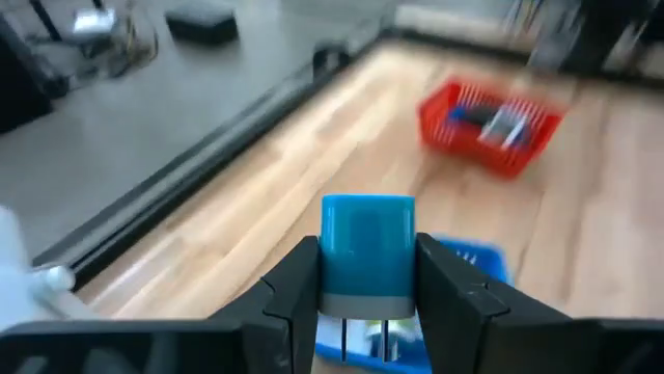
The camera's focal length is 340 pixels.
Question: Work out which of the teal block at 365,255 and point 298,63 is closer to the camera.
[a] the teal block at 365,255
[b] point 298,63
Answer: [a] the teal block at 365,255

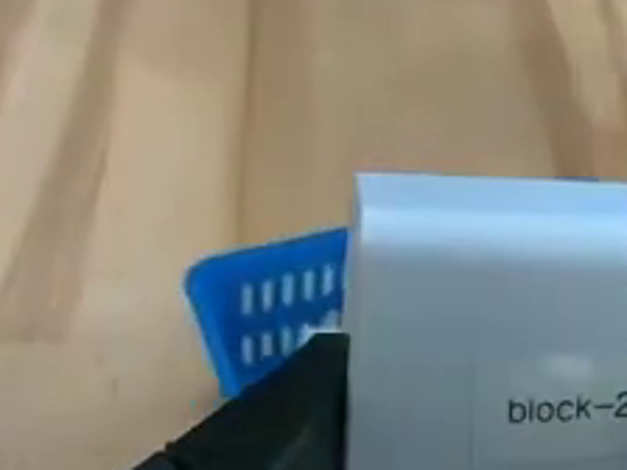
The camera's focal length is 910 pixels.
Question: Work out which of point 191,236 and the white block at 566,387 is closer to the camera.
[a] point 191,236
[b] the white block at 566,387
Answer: [b] the white block at 566,387

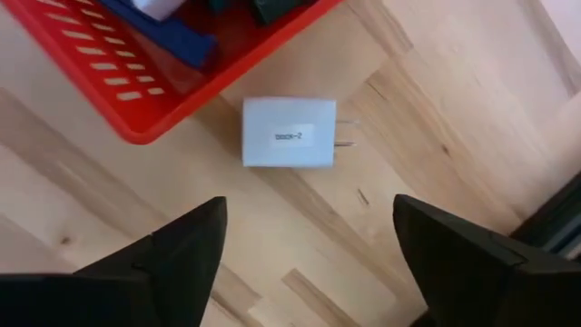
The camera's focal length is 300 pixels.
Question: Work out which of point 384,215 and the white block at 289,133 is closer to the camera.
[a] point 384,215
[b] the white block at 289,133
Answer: [b] the white block at 289,133

